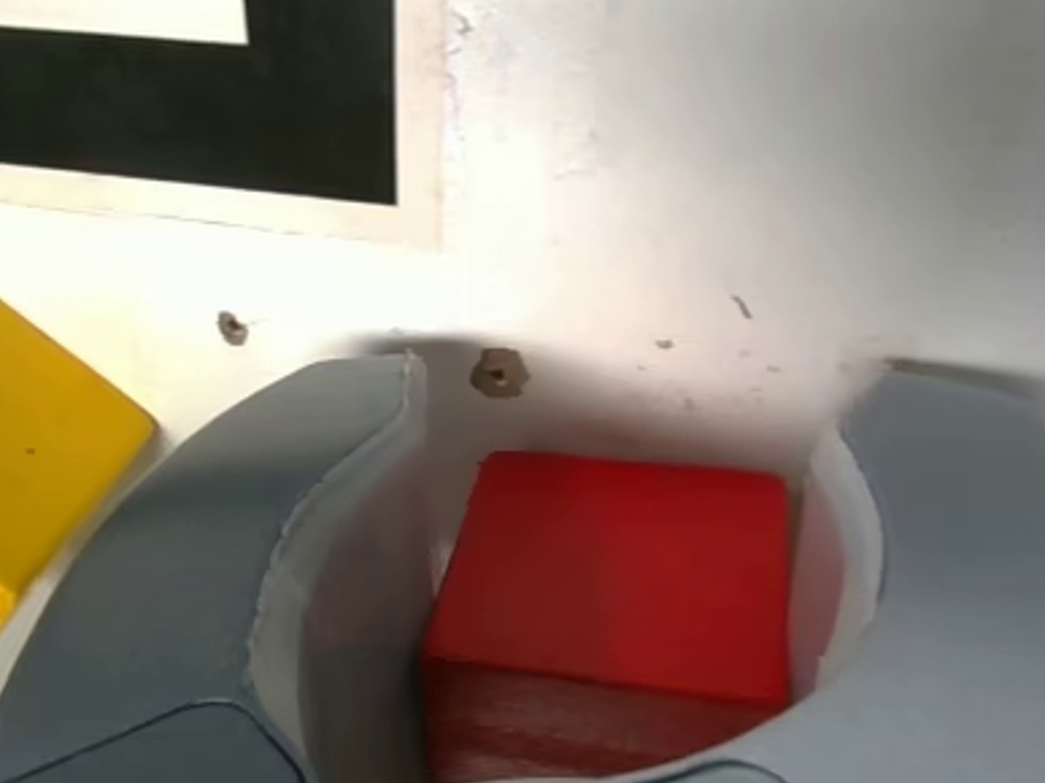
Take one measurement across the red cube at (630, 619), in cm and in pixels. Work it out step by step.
True size ≈ 3.9 cm
Edge pixels: (433, 619), (784, 619)
Apparent size = 784 - 433 = 351 px
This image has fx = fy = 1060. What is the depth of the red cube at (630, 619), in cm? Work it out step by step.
Depth = focal length · true size / apparent size = 1060 · 3.9 / 351 = 11.8 cm
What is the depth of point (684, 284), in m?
0.128
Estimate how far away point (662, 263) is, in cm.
12.7
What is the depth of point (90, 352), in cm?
15.9
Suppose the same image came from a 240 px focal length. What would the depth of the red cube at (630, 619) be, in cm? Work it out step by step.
Depth = focal length · true size / apparent size = 240 · 3.9 / 351 = 2.7 cm
